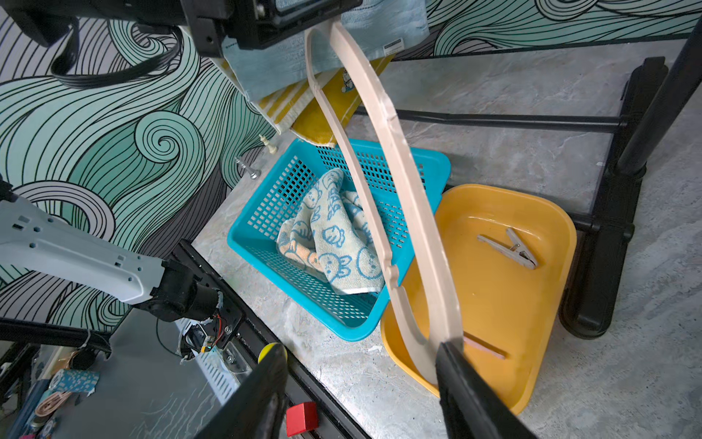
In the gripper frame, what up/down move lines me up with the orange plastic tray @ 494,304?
down 15.5 cm
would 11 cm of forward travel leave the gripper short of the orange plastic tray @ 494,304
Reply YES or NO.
YES
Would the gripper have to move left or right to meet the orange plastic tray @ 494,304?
right
